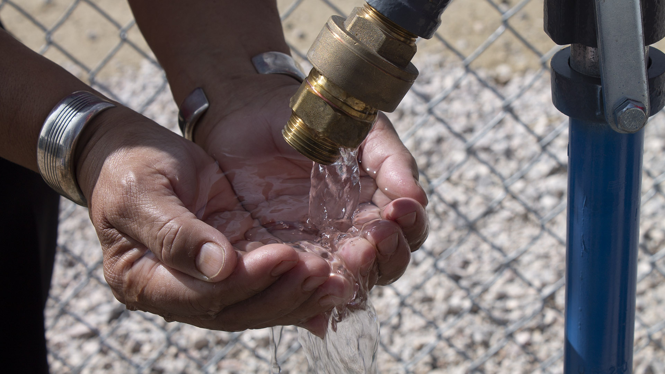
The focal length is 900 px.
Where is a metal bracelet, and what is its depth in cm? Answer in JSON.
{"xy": [203, 103], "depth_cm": 45.8}
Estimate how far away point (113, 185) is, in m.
0.368
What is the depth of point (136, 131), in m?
0.389
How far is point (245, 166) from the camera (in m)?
0.442
